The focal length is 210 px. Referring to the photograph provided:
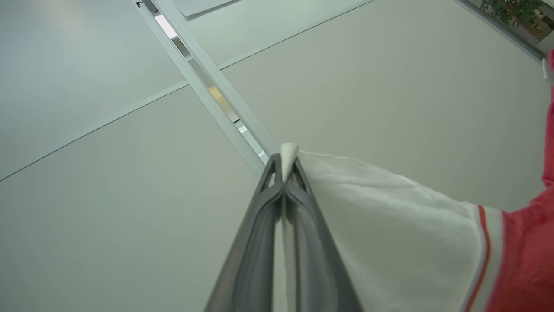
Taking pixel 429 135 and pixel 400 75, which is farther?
pixel 400 75

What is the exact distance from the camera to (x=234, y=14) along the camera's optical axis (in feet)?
2.298

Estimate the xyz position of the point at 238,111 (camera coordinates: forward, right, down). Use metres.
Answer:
(0.557, -0.102, -0.100)

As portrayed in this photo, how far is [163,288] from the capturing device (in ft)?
1.261

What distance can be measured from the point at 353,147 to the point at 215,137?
1.115ft

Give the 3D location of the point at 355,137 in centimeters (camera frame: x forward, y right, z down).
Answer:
(52.4, 19.5, -3.0)

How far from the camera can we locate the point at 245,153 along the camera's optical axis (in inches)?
20.10

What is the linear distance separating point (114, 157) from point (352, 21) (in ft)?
2.684

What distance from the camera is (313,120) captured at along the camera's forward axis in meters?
0.546

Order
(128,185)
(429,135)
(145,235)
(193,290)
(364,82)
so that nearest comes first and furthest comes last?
(193,290), (145,235), (128,185), (429,135), (364,82)

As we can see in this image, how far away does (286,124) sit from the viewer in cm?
54.1

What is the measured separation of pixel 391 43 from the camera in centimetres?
67.1

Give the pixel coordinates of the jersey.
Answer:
(389, 229)

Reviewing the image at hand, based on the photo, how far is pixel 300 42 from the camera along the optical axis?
0.658m

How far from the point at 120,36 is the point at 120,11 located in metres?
0.120

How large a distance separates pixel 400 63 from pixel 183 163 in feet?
2.241

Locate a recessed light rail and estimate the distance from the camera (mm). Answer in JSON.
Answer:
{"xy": [203, 82], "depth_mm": 596}

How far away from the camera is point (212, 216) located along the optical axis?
44.5 centimetres

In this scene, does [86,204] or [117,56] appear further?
[117,56]
